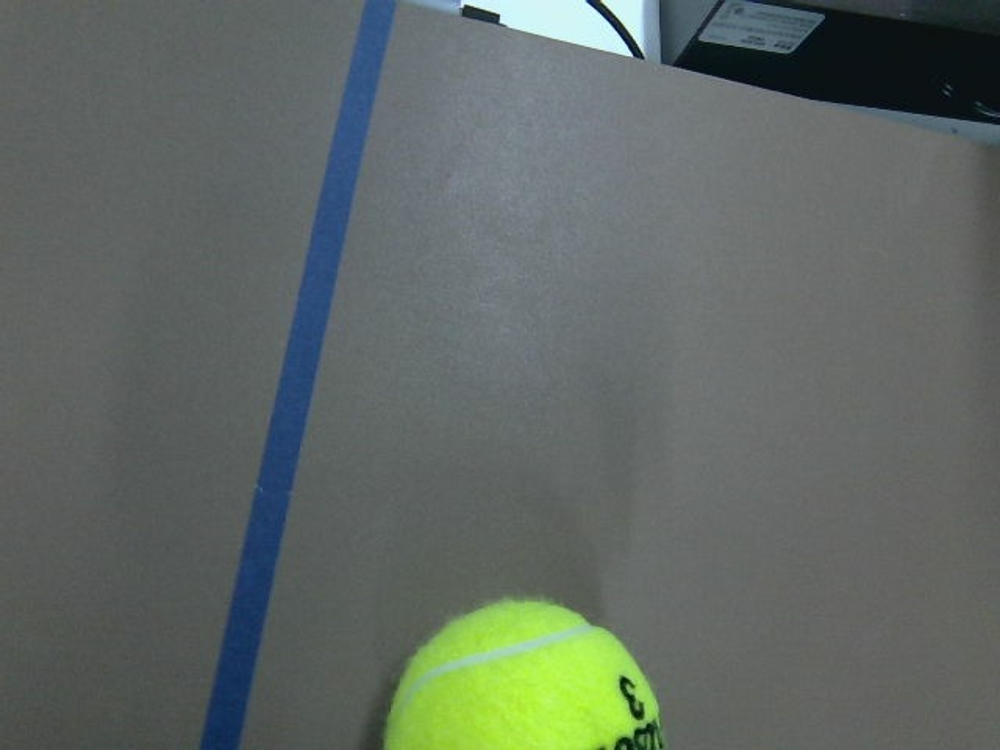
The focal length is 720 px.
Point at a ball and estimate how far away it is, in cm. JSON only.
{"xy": [522, 675], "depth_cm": 16.3}
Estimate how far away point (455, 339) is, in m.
0.23
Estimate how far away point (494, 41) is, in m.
0.26
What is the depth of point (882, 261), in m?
0.27
